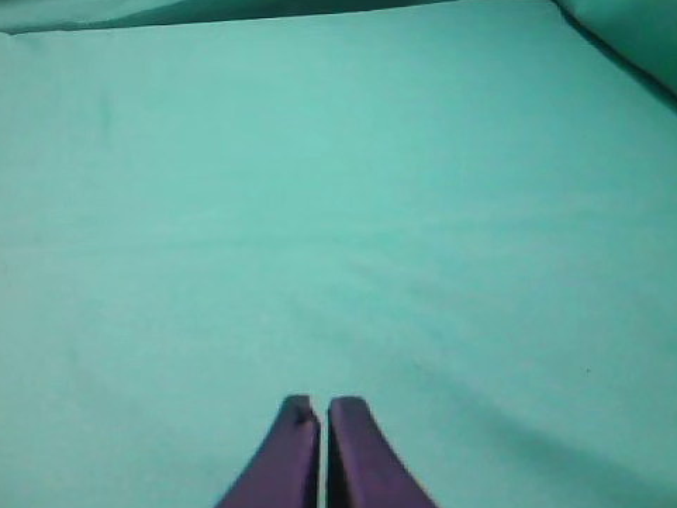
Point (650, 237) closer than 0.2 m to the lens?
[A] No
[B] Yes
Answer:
A
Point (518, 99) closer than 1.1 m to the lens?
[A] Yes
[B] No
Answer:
A
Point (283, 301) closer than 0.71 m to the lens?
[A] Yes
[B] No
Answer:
A
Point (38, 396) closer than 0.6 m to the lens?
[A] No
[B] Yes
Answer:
B
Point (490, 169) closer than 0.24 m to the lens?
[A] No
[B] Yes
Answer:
A
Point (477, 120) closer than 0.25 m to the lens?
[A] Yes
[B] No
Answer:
B
